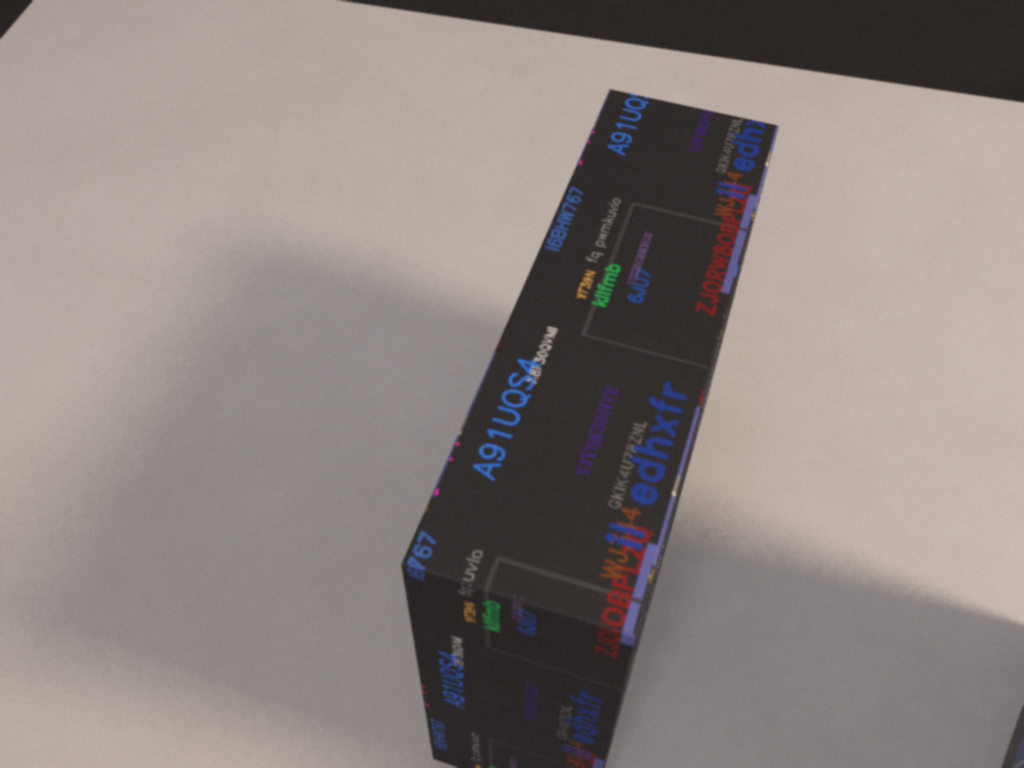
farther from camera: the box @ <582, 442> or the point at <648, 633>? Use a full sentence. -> Ranking the box @ <582, 442> and the point at <648, 633> by depth, the farther comes out as the point at <648, 633>.
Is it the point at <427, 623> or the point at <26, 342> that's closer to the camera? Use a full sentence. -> Of the point at <427, 623> and the point at <26, 342>, the one in front from the camera's view is the point at <427, 623>.
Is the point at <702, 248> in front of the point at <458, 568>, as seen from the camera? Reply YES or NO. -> NO
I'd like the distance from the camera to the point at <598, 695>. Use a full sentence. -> Seen from the camera, the point at <598, 695> lies at a depth of 11.5 in.
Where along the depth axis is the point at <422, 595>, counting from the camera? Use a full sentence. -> The distance between the camera and the point at <422, 595> comes out to 11.0 in.
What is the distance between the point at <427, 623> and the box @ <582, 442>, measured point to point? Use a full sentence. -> Measured in 3D, the distance from the point at <427, 623> to the box @ <582, 442> is 2.5 in.
